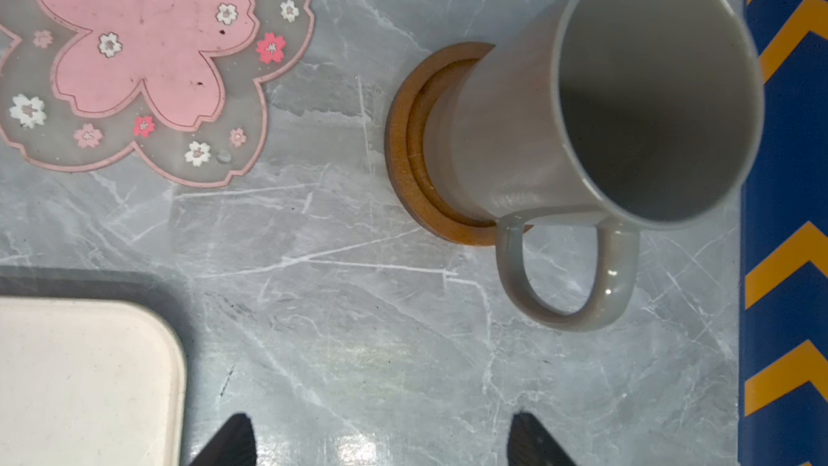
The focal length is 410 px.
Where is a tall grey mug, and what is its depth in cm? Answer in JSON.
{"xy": [623, 138], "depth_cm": 18.3}
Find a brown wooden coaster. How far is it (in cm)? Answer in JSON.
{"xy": [437, 74], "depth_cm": 22.7}
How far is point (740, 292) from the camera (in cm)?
35.0
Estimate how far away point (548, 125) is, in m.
0.120
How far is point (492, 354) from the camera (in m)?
0.242
